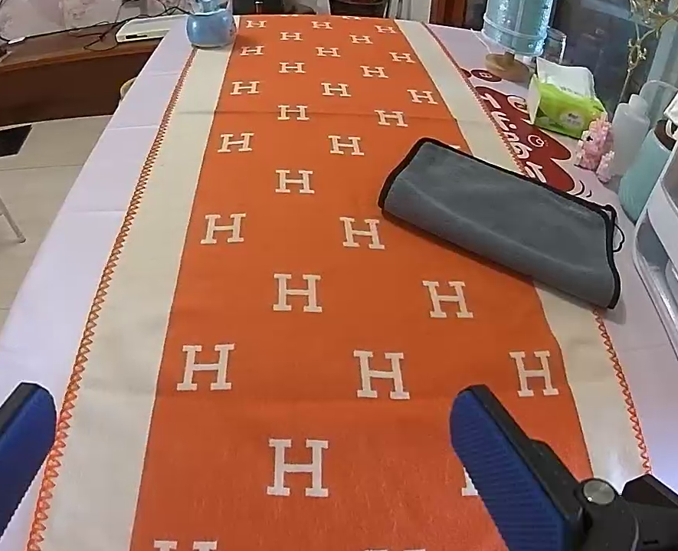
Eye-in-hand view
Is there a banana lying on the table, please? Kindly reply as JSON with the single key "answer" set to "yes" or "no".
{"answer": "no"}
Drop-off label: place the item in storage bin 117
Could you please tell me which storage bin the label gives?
Storage bin 117
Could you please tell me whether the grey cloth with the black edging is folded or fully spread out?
The grey cloth is folded.
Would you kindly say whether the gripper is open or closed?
The gripper is open.
Find the depth of the grey towel near column 500, row 223. (Unit: millimetres) Roughly is fine. Write numbers in words.
Five hundred twenty-seven millimetres
